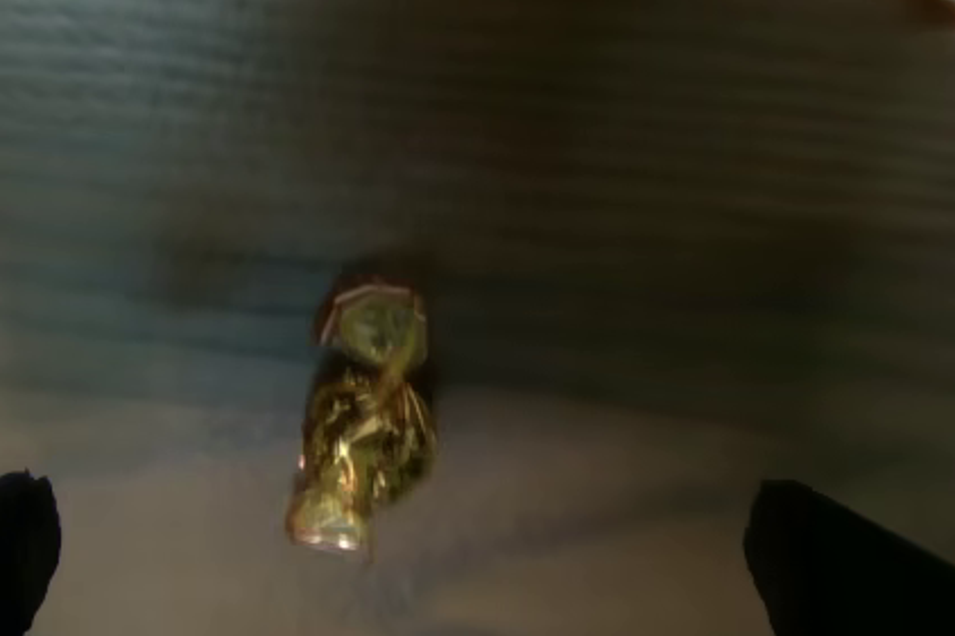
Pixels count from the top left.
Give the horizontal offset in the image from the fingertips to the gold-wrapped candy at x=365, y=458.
left by 0.3 inches

